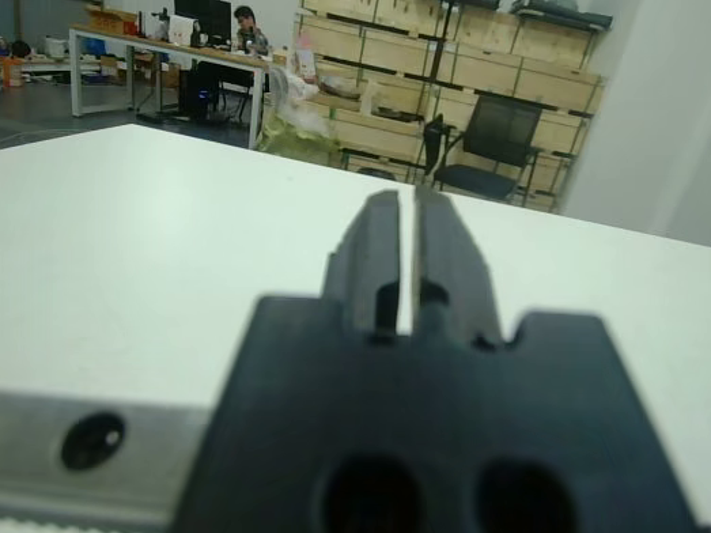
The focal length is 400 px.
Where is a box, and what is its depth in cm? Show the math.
Position in the image: (110, 21)
Opposite edges: (88, 15), (136, 26)
Apparent size = sqrt((136 - 88)^2 + (26 - 15)^2) = 49 px
Physical size ≈ 41.4 cm
Distance from the camera = focal length * physical size / apparent size = 400 * 41.4 / 49 = 338.0 cm
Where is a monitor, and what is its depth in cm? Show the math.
Position in the image: (214, 11)
Opposite edges: (175, 13), (230, 26)
Apparent size = sqrt((230 - 175)^2 + (26 - 13)^2) = 57 px
Physical size ≈ 47.6 cm
Distance from the camera = focal length * physical size / apparent size = 400 * 47.6 / 57 = 334.0 cm
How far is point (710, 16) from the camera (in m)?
2.198
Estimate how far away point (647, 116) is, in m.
2.439
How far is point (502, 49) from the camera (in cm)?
294.5
